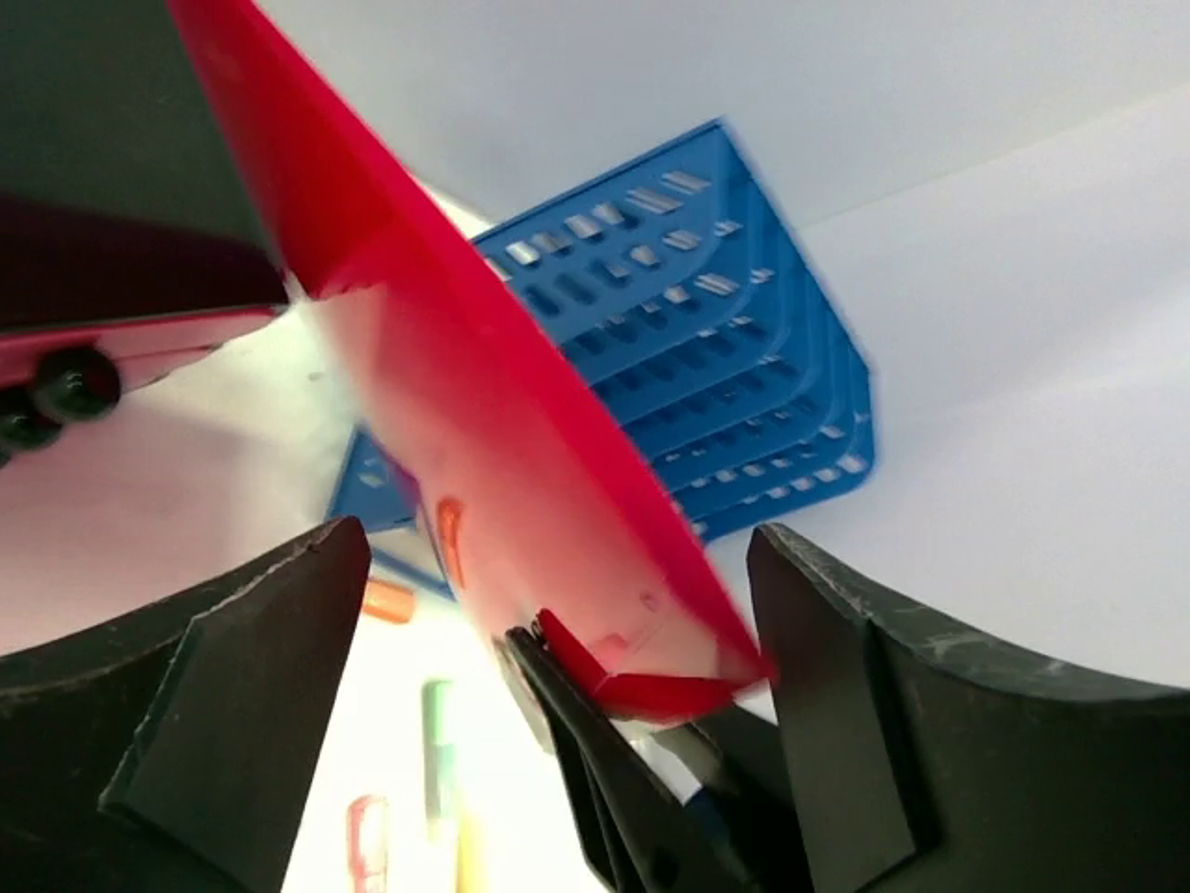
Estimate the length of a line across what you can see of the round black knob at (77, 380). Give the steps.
Actual size ≈ 2.7 cm
Edge pixels: (77, 348), (77, 421)
Apparent size = 421 − 348 = 73 px
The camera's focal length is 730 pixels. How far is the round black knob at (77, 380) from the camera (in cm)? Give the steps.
Depth = focal length × actual size ÷ apparent size = 730 × 2.7 ÷ 73 = 27.0 cm
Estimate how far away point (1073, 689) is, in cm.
6.4
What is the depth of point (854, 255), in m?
0.782
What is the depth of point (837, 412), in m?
0.590
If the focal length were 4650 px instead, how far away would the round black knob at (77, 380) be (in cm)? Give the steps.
Depth = focal length × actual size ÷ apparent size = 4650 × 2.7 ÷ 73 = 172.0 cm
